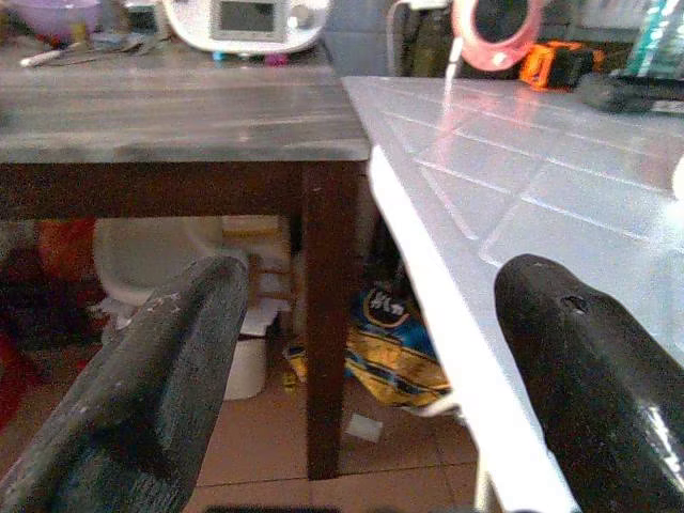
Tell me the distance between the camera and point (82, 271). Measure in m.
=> The distance from the camera to point (82, 271) comes out to 0.990 meters.
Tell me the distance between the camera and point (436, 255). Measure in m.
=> The distance from the camera to point (436, 255) comes out to 0.270 meters.
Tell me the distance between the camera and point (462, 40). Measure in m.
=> The distance from the camera to point (462, 40) comes out to 0.673 meters.
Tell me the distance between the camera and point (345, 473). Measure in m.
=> The distance from the camera to point (345, 473) comes out to 0.873 meters.
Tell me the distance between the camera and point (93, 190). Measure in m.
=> The distance from the camera to point (93, 190) comes out to 0.446 meters.
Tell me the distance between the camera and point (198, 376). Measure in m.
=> The distance from the camera to point (198, 376) comes out to 0.072 meters.
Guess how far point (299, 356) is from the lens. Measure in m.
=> Relative to the camera, point (299, 356) sits at a depth of 0.994 meters.
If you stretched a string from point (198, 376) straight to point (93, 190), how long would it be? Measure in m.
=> A straight line from point (198, 376) to point (93, 190) would be 0.450 meters long.
